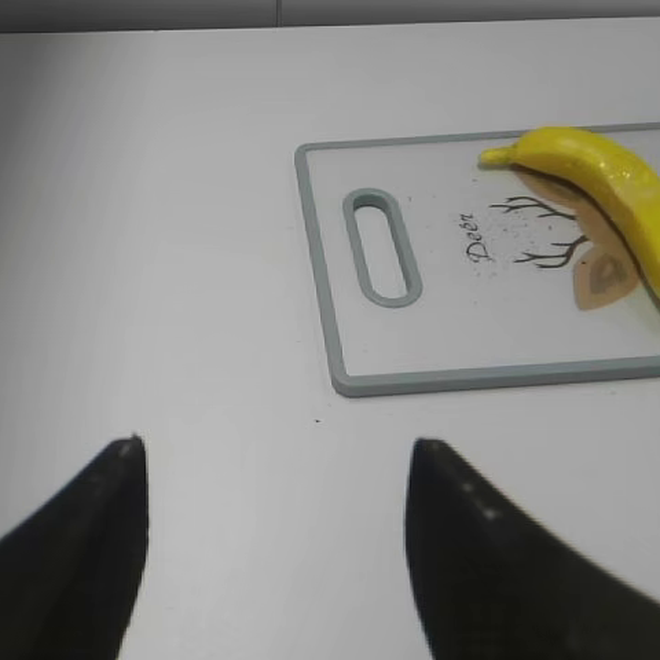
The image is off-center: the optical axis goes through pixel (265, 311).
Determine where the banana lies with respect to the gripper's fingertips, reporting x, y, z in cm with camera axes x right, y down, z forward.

(24.0, -9.7, 31.5)

